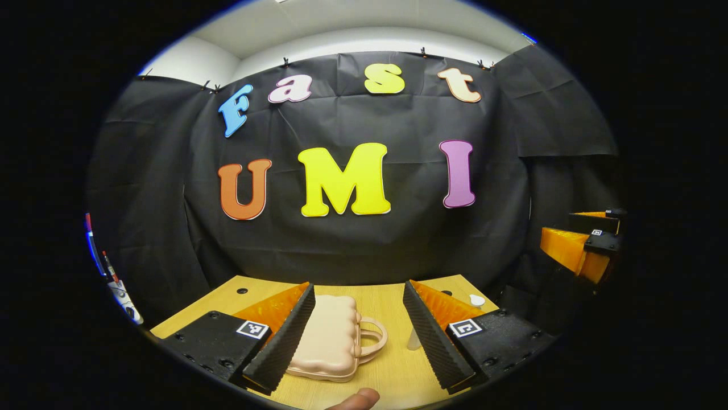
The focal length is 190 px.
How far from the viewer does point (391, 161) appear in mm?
616

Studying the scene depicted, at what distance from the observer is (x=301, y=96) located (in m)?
0.616

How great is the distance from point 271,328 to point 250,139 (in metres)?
0.832

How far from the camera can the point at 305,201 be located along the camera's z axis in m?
0.641

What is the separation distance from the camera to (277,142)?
635 mm

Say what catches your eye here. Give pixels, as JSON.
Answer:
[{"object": "wooden table", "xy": [393, 376]}, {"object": "pink suitcase", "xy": [330, 342]}]

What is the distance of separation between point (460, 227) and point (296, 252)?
655 mm

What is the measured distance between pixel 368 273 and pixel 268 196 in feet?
1.719

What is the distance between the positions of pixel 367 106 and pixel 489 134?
546mm

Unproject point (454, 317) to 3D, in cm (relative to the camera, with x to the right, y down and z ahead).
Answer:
(5.4, 7.4, 7.7)

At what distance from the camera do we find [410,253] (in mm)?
656

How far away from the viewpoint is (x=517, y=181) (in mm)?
577

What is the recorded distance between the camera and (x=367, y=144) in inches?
24.26

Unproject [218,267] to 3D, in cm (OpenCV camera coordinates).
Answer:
(-75.2, 35.8, 66.1)

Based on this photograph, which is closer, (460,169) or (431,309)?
(431,309)

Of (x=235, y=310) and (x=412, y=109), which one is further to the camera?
(x=412, y=109)

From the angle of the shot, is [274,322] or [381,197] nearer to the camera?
[274,322]

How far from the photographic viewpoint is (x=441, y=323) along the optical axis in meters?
0.074
